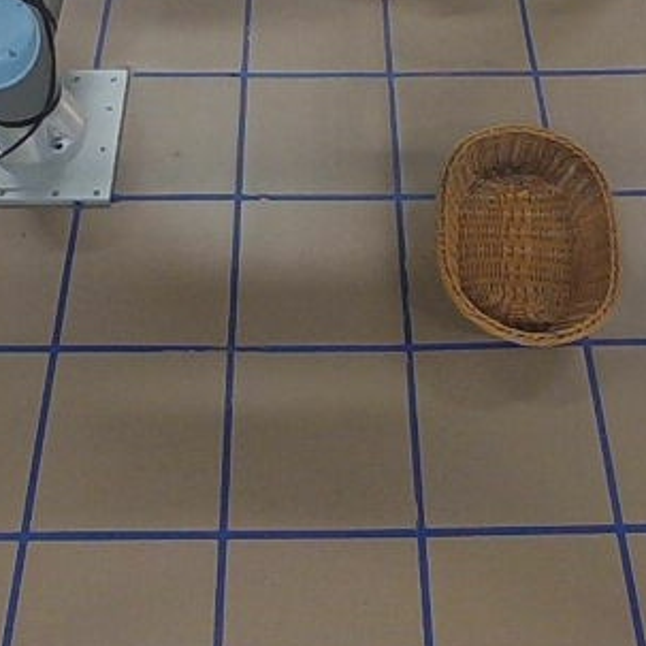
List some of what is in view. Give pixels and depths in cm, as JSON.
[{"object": "woven wicker basket", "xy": [529, 235], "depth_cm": 112.6}]
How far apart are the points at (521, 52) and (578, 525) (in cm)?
75.5
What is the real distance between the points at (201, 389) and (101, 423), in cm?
13.4
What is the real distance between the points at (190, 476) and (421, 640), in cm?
32.9
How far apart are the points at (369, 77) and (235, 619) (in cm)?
82.5
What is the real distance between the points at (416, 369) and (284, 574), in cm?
30.5
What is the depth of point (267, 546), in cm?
93.9
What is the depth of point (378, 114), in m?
1.261
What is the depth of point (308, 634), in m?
0.893
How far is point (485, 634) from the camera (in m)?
0.891
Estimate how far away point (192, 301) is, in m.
1.098
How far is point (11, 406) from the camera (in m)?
1.028
